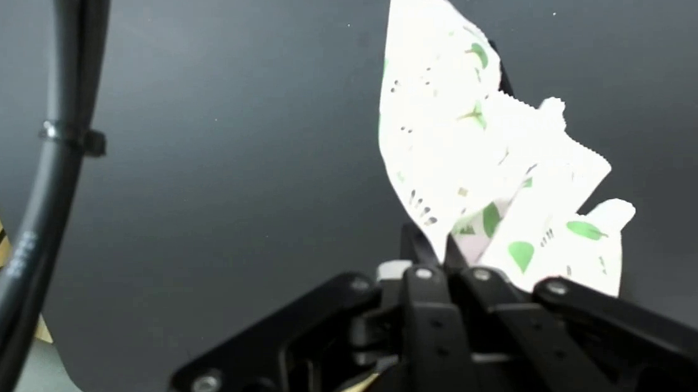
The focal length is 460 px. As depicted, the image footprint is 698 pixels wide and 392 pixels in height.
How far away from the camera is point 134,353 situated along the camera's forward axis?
25.68 inches

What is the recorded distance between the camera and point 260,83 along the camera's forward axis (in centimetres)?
50.0

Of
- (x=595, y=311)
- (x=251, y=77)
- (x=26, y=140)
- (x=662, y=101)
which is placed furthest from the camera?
(x=26, y=140)

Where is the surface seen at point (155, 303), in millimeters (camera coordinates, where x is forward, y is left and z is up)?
(618, 262, -146)

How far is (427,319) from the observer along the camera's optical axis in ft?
0.325

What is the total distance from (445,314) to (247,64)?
45.1 centimetres

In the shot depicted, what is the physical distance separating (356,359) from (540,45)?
0.397m

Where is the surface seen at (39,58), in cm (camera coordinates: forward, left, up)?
(55.8, 37.6, 16.7)

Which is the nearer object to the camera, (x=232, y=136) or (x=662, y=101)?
(x=662, y=101)

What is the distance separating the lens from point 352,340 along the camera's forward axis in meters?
0.121

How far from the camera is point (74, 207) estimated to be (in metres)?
0.604

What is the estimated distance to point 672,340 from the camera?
10.0 cm

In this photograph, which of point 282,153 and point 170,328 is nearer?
point 282,153

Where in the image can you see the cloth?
(443,114)

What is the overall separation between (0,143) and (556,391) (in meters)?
0.731

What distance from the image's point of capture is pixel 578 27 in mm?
418

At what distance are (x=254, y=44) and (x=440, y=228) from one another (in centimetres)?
40.0

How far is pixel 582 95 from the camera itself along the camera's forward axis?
0.431 meters
